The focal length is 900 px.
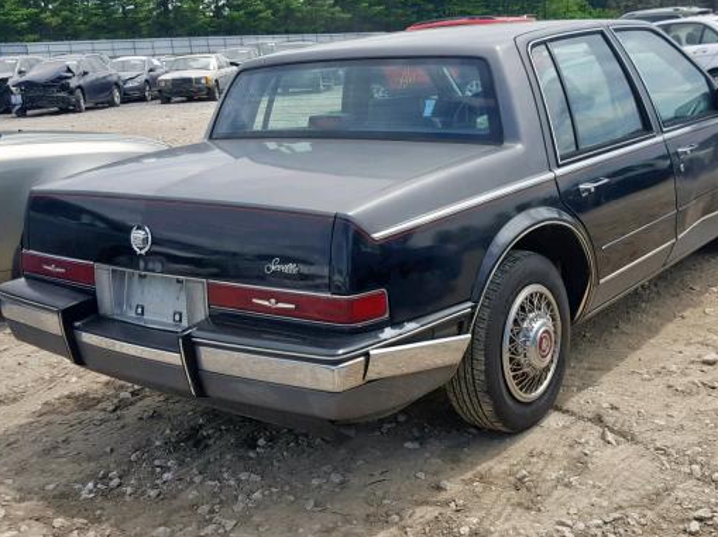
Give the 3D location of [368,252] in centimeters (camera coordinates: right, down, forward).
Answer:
(3, -5, 291)

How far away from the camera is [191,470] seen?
3.60m

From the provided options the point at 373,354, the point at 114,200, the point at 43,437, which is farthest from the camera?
the point at 43,437

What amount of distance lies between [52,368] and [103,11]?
63.0 m

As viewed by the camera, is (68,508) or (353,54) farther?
(353,54)

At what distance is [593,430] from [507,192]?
1059mm

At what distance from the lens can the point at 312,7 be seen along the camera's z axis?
69283 mm

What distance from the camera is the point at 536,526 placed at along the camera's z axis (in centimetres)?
301

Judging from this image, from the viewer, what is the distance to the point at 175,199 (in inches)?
129

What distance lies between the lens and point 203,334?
3122 mm

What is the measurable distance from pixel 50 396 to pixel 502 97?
2.62 meters

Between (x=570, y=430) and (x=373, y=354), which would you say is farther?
(x=570, y=430)

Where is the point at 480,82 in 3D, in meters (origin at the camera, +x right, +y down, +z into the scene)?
(0.51, -0.78, 3.76)

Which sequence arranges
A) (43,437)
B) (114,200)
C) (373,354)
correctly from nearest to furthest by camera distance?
(373,354)
(114,200)
(43,437)

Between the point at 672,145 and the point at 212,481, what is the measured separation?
2771 mm

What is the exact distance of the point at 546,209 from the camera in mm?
3611

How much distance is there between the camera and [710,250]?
6129 millimetres

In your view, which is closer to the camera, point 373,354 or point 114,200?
point 373,354

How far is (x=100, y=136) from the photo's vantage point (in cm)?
634

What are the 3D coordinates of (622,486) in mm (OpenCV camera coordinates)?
(945, 783, 3218)

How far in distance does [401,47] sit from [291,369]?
181 cm

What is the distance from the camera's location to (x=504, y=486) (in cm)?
329

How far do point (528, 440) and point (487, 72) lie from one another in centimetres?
152
